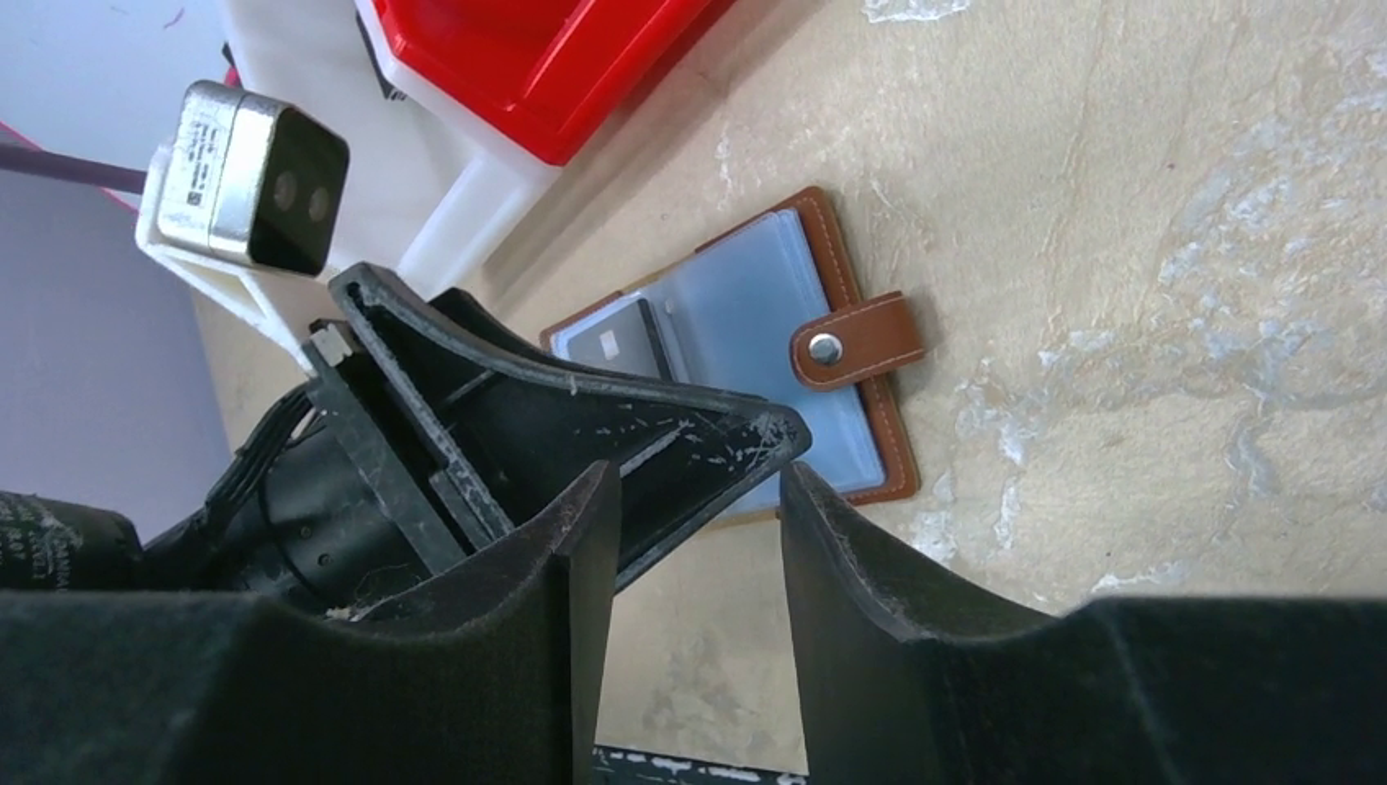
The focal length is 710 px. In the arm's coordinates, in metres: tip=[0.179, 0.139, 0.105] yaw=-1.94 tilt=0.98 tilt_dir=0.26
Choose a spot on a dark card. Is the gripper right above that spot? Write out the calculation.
Dark card: pixel (612, 344)
Where the gripper would land: (906, 416)
Gap right in the picture ≈ -0.124 m
Gap up in the picture ≈ 0.018 m
Picture right, in the arm's axes = (cos(yaw), sin(yaw)) = (cos(-1.94), sin(-1.94)) = (-0.361, -0.933)
Picture up, in the arm's axes = (-sin(yaw), cos(yaw)) = (0.933, -0.361)
Move = gap right × picture right + gap up × picture up = -0.124 × (-0.361, -0.933) + 0.018 × (0.933, -0.361) = (0.062, 0.109) m
Target = tip + move = (0.179, 0.139) + (0.062, 0.109) = (0.241, 0.248) m
Distance to move = √(0.062² + 0.109²) = 0.125 m
Lined up (within 0.02 m)? 0.125 ≥ 0.02, so no
